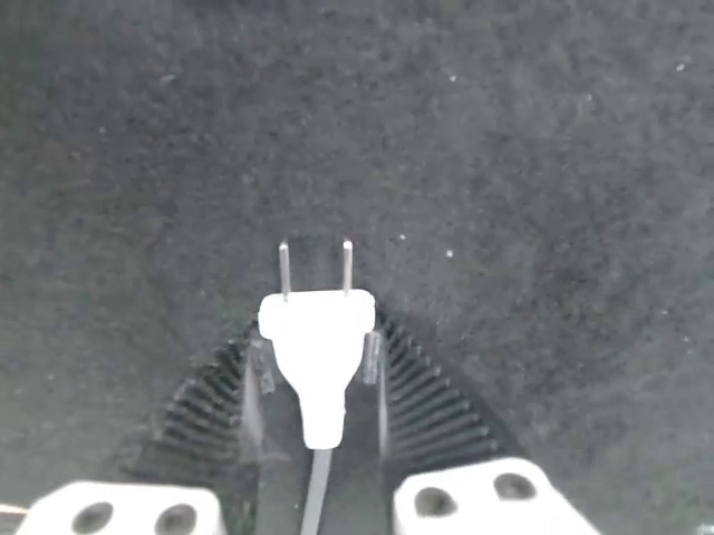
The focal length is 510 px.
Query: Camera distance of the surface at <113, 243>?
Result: 0.109 metres
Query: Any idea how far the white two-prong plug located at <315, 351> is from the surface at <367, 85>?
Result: 0.056 metres
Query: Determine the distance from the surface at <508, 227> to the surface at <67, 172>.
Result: 0.093 metres
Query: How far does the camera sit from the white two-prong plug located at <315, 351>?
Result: 0.108 metres
